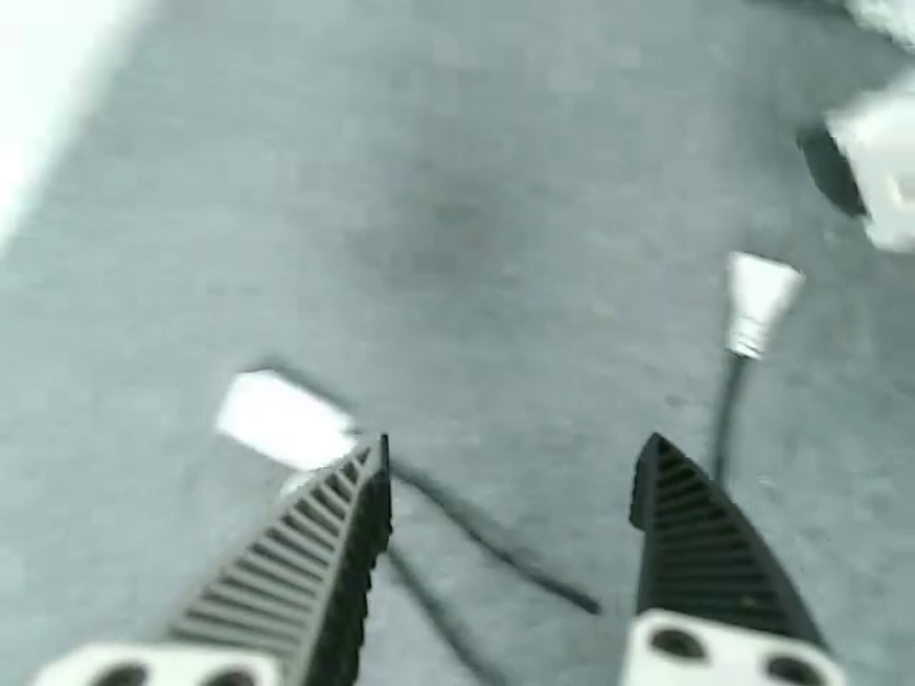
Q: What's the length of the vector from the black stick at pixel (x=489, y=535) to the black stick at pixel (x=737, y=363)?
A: ~12.9 centimetres.
